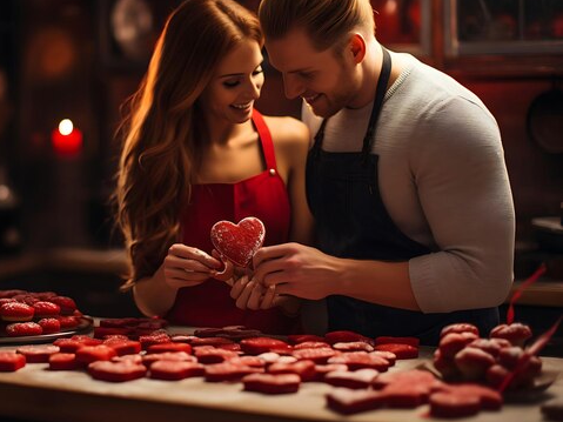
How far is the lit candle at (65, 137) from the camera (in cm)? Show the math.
Opposite edges: (67, 118), (67, 156)
Actual size ≈ 20.1 cm
Apparent size = 156 − 118 = 38 px
Focal length ≈ 1060 px
Distance = focal length × actual size / apparent size = 1060 × 20.1 / 38 = 560.7 cm
